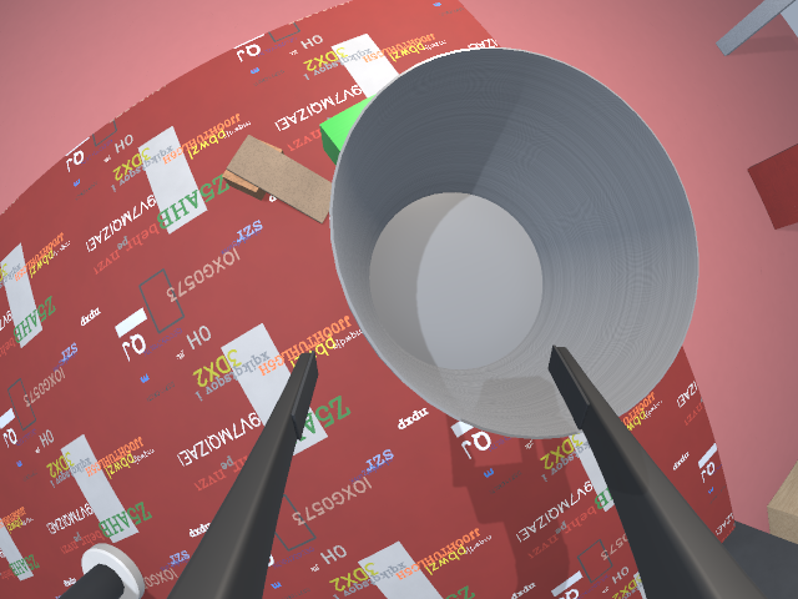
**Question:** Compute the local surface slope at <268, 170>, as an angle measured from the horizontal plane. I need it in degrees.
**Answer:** 19

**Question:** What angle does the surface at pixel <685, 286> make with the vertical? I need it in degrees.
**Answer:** 0

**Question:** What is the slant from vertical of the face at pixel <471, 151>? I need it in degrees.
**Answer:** 9

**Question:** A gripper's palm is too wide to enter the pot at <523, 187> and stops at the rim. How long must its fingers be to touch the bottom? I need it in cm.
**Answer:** 20.4

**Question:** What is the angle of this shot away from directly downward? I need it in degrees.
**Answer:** 9

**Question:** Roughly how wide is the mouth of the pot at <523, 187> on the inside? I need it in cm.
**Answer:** 23.5

